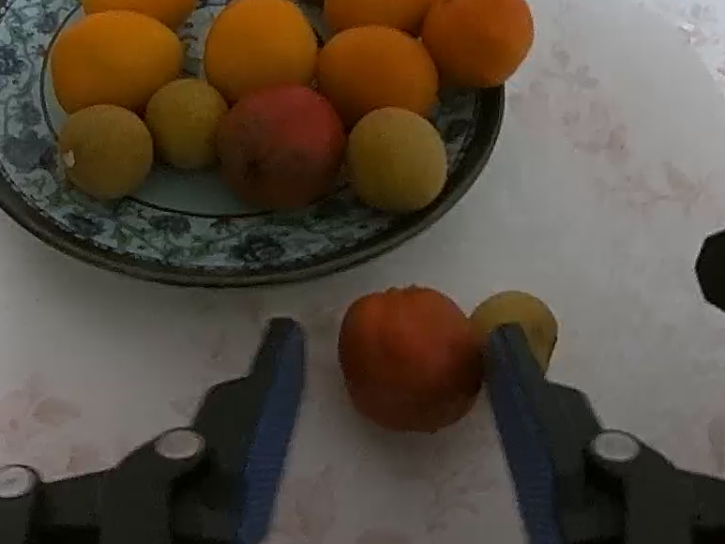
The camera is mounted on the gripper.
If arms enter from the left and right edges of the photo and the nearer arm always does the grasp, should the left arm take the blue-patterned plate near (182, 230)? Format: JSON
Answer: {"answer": "yes"}
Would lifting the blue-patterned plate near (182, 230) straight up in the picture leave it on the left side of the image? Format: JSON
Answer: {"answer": "yes"}
